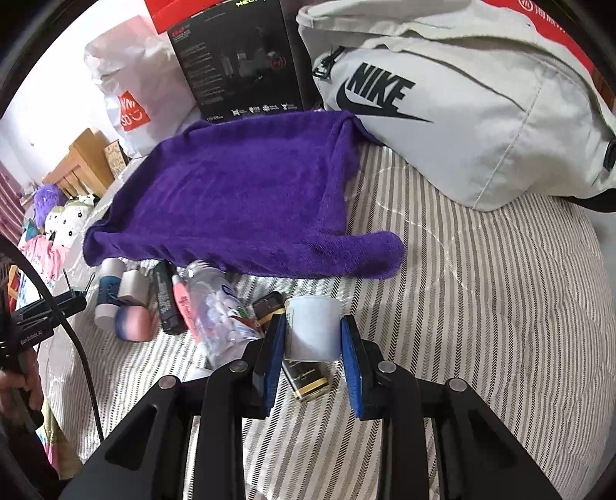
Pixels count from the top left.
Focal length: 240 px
camera range to the small white cup seen at (314,327): 10 cm
depth reading for the spot at pixel (309,368): 14 cm
the spot at pixel (412,277) distance to camera: 17 cm
the spot at pixel (416,316) or the spot at pixel (409,236) nearer camera: The spot at pixel (416,316)
nearest to cam (the spot at pixel (220,172)|the spot at pixel (443,316)): The spot at pixel (443,316)
the spot at pixel (480,194) depth from viewpoint: 17 cm
